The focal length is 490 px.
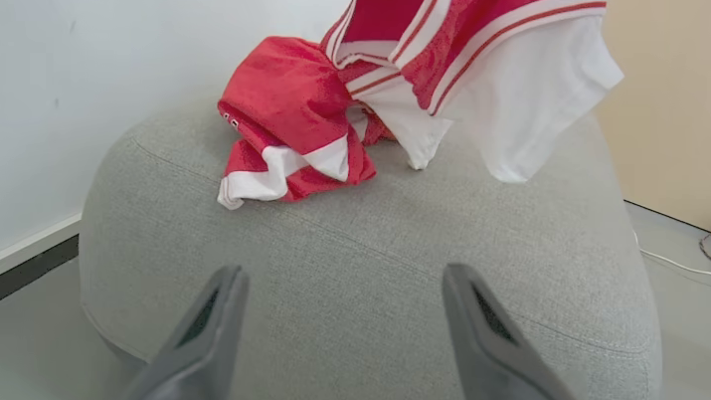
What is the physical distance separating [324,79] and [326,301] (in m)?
0.19

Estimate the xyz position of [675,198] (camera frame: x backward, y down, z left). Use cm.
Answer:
(-155.7, -0.3, -100.3)

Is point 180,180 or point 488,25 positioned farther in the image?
point 180,180

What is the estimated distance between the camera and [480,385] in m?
0.08

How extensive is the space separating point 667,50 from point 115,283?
1.56 meters

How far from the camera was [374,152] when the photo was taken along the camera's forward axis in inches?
19.09

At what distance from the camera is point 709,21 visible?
4.483 ft

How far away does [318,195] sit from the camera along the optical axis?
0.42 metres

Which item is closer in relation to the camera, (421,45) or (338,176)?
(421,45)

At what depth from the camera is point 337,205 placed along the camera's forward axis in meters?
0.42

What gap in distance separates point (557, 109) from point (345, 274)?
19.9 centimetres

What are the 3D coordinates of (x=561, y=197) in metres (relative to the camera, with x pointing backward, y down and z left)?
(-0.508, -0.002, -0.210)

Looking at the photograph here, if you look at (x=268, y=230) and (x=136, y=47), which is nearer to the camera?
(x=268, y=230)

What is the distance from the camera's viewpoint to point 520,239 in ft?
1.40

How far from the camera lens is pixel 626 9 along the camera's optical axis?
1.43 m

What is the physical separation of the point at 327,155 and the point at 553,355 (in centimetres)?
23.8

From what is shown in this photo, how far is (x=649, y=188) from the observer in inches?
61.90
